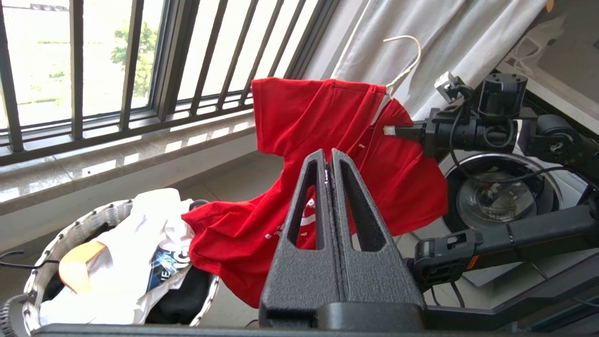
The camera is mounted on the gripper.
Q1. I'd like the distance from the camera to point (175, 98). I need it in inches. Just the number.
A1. 41.6

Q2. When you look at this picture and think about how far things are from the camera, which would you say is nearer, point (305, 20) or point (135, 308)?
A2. point (135, 308)

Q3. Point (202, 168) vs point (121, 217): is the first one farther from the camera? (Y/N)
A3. Y.

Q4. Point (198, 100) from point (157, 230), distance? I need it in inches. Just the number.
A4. 21.3

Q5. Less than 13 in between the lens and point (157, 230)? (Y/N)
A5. N.

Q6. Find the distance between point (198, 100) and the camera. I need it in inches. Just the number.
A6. 43.4

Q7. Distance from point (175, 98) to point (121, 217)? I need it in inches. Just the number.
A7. 18.5

